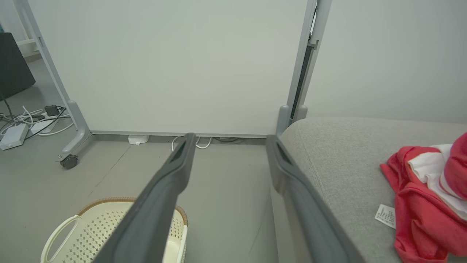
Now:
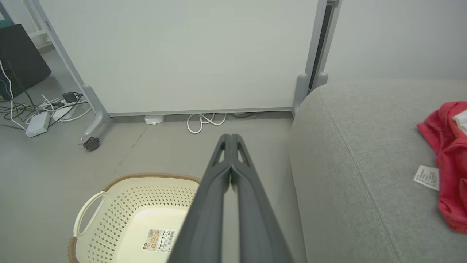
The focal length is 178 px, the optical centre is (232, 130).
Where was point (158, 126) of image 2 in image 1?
[141, 146]
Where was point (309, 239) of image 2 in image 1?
out of view
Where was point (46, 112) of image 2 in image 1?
[24, 124]
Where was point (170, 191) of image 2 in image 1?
hidden
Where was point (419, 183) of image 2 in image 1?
[380, 221]
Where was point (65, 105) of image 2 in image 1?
[45, 118]
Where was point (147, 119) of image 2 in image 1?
[131, 138]
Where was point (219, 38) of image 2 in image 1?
[208, 68]
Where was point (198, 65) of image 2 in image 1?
[187, 90]
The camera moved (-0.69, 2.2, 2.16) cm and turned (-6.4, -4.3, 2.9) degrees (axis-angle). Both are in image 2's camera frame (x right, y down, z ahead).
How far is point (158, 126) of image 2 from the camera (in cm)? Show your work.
In image 1: (141, 146)
Lens distortion: small
With the camera's turn undone = (141, 146) rotated by (6.4, 4.3, -2.9) degrees = (158, 130)
Parallax in y = 130 − 126 = 4 px, too small to triangulate
Depth by eye ≈ 91.6 cm
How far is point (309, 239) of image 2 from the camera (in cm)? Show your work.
In image 1: out of view, so can't triangulate
Depth by eye ≈ 34.0 cm
